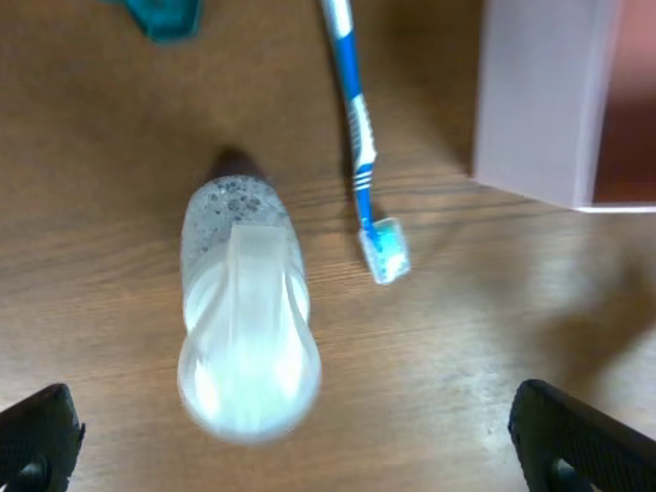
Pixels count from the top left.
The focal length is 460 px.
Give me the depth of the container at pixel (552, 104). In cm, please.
The camera is 20.4cm from the container at pixel (552, 104).
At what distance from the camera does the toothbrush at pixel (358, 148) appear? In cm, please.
Looks like 25.6cm.
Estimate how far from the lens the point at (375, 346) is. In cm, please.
30.3cm.
